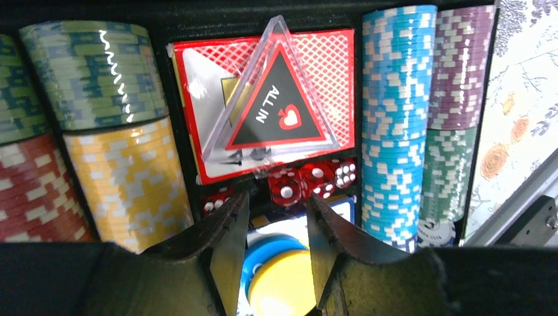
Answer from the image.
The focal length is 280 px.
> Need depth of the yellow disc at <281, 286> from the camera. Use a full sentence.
The yellow disc at <281, 286> lies at roughly 16.3 cm from the camera.
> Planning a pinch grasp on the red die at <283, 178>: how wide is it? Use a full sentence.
The red die at <283, 178> is approximately 1.7 cm in width.
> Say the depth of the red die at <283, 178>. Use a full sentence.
The camera is separated from the red die at <283, 178> by 15.9 cm.
